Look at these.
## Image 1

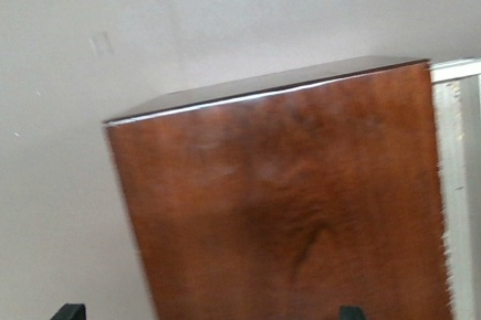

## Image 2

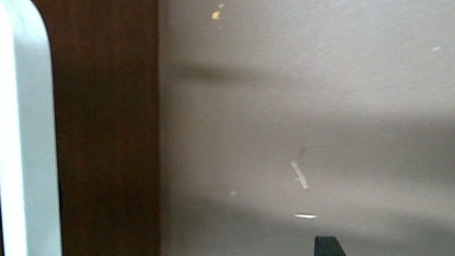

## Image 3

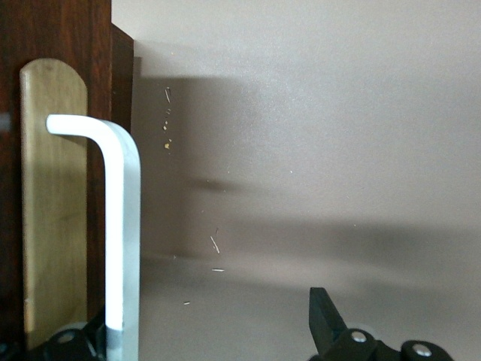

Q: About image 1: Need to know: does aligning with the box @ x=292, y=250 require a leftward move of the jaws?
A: no
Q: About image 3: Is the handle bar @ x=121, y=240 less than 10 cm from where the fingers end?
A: yes
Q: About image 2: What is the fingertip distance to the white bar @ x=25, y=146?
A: 8 cm
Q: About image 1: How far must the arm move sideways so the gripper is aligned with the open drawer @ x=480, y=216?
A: 24 cm to the right
